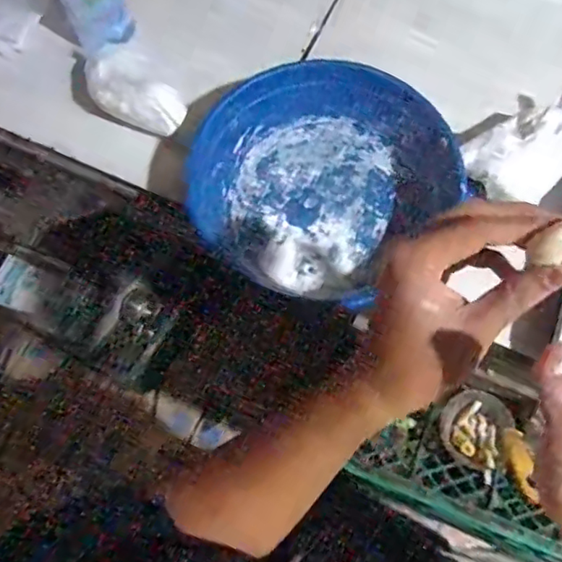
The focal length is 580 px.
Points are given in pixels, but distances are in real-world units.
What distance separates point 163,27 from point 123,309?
1.336 feet

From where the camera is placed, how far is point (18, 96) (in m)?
0.765

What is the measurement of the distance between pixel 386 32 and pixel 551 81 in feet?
0.718

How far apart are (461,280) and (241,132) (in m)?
0.322

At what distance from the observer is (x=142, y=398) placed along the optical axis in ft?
1.433

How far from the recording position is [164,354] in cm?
45.2

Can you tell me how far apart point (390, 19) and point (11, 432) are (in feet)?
2.072

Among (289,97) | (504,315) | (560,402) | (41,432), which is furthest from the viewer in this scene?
(289,97)

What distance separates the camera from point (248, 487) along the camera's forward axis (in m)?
0.449

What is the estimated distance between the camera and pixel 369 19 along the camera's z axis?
714mm

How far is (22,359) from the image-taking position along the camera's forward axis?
1.221 ft

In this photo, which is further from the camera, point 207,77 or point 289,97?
point 207,77

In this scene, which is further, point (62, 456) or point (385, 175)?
point (385, 175)

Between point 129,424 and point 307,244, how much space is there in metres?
0.266

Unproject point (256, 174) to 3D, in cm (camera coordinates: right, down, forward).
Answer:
(-2.5, -11.9, 63.8)

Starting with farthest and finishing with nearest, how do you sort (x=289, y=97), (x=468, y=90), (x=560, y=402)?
(x=468, y=90) > (x=289, y=97) > (x=560, y=402)

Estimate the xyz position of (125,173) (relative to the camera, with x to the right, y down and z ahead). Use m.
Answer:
(-0.222, -0.158, 0.856)

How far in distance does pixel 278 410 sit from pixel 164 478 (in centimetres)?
10.1

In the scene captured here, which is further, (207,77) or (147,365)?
(207,77)

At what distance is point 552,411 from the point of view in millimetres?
261

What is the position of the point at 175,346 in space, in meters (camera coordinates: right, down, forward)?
(-0.079, 0.049, 0.456)

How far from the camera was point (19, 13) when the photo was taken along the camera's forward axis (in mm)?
694

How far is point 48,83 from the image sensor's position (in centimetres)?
76.1
